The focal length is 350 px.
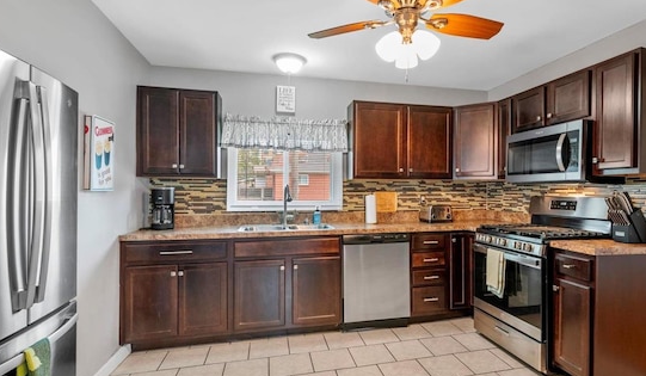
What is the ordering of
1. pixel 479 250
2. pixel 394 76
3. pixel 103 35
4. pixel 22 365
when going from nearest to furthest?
pixel 22 365 < pixel 103 35 < pixel 479 250 < pixel 394 76

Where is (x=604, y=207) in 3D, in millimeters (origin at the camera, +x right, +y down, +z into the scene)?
(2138, 145, 2530)

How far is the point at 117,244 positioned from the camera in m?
2.79

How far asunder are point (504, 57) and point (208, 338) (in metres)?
3.55

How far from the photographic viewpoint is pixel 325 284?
315cm

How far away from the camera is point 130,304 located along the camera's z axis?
286cm

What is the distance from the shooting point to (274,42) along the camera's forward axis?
112 inches

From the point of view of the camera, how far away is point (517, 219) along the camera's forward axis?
366cm

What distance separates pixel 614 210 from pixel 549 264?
0.56 m

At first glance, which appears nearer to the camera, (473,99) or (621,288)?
(621,288)

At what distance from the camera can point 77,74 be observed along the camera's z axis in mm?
2188

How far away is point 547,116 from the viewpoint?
282 centimetres

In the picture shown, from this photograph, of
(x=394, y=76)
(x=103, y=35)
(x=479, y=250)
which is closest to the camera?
(x=103, y=35)

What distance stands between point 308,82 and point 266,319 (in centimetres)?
237

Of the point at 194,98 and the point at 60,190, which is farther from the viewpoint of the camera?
the point at 194,98

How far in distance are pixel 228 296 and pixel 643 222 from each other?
121 inches

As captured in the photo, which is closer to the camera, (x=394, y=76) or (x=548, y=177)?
(x=548, y=177)

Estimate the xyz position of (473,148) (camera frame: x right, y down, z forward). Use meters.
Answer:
(1.59, -0.41, 3.60)

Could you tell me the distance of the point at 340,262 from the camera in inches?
125

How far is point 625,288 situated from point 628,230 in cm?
40

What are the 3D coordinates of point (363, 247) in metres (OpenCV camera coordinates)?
(0.38, 0.54, 3.20)

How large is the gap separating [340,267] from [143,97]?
2.28m

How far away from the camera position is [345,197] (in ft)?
12.6
